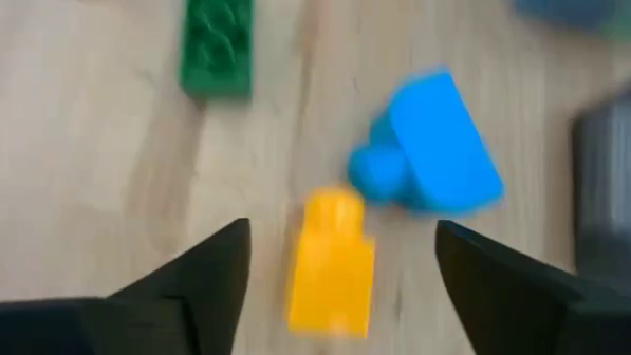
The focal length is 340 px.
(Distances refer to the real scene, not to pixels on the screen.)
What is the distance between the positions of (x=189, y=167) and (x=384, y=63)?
11.4 centimetres

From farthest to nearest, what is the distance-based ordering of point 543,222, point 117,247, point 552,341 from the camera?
point 543,222
point 117,247
point 552,341

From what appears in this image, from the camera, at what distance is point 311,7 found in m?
0.18

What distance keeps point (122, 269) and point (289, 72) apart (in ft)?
0.39

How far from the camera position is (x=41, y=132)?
5.92 inches

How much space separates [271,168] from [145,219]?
0.06 metres

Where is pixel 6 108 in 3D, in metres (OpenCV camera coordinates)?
(-0.138, -0.031, 0.150)

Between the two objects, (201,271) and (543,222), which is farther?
(543,222)

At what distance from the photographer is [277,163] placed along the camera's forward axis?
16.4 cm

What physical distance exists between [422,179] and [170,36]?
0.455 ft

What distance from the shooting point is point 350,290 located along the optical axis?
125mm

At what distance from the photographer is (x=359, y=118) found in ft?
0.57

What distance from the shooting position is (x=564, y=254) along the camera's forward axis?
7.04 inches

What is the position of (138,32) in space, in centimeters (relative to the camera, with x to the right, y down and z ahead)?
(-8.7, -7.1, 16.6)

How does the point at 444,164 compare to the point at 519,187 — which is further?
the point at 519,187

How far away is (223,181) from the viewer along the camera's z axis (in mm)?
158

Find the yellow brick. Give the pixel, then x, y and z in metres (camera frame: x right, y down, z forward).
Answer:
[332, 260], at (0.006, 0.031, 0.126)

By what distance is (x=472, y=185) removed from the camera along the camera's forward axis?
14.3cm
